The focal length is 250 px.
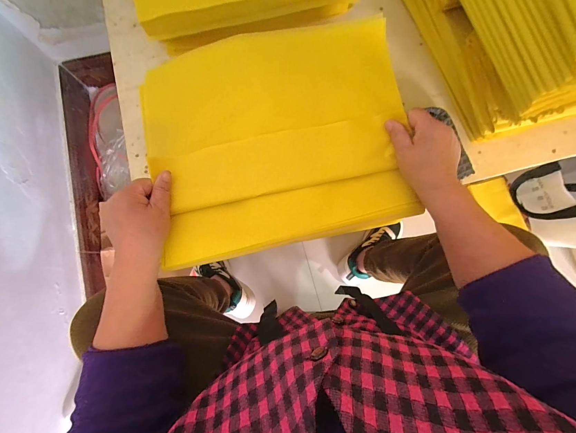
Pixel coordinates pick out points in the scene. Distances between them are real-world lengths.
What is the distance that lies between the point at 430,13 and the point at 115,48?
1.917ft

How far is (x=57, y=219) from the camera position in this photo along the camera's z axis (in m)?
0.661

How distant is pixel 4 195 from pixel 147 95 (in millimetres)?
457

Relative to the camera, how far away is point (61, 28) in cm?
74.9

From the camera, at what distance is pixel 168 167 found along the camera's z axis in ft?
1.117

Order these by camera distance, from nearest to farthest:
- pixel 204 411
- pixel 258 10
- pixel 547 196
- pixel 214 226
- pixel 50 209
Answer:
pixel 204 411, pixel 214 226, pixel 258 10, pixel 50 209, pixel 547 196

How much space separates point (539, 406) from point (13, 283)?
807mm

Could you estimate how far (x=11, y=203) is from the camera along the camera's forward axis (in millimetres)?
552

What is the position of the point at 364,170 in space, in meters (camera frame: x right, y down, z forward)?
(0.106, -0.063, 0.349)

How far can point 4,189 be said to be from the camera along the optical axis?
0.544 m

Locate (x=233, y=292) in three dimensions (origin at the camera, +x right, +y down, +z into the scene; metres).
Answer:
(-0.146, 0.203, 0.683)

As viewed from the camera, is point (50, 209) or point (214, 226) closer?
point (214, 226)

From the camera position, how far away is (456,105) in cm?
45.2

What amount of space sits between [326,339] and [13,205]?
732 millimetres

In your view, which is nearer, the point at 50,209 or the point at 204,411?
the point at 204,411

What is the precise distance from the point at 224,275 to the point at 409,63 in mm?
647

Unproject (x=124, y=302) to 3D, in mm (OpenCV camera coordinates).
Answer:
(-178, 94, 276)

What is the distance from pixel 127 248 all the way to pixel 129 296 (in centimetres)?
5.3

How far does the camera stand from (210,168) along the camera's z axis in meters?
0.341

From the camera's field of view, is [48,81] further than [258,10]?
Yes

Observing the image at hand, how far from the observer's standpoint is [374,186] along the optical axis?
1.146 ft

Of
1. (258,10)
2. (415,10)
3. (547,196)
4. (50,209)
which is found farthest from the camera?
(547,196)

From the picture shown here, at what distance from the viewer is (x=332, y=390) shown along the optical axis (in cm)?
17.2
